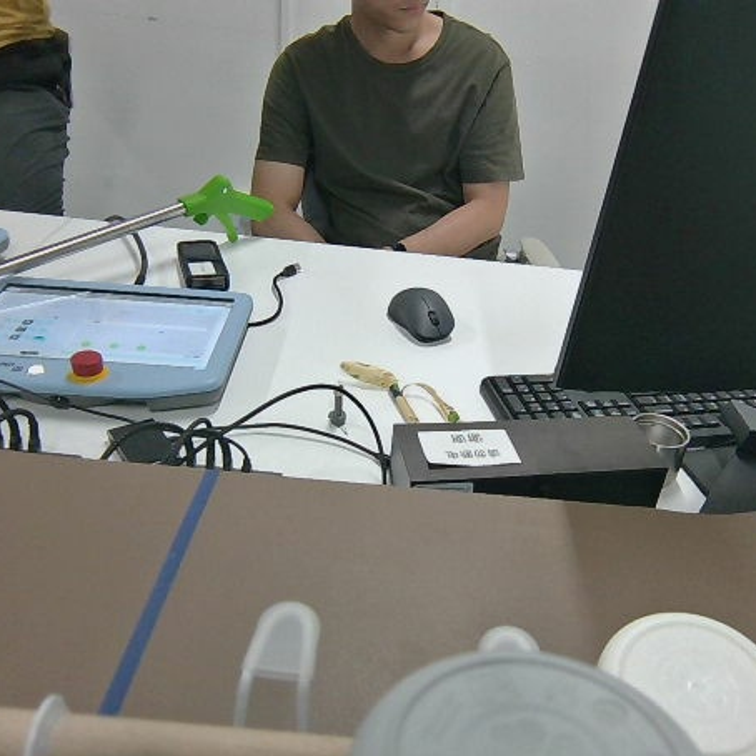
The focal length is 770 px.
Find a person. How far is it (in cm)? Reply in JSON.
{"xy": [393, 119], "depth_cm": 137.2}
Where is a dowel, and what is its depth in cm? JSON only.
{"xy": [152, 745], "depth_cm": 18.0}
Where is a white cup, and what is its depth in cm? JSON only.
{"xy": [696, 686], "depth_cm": 22.2}
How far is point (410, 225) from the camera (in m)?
1.439
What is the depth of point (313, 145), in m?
1.419
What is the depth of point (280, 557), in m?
0.473
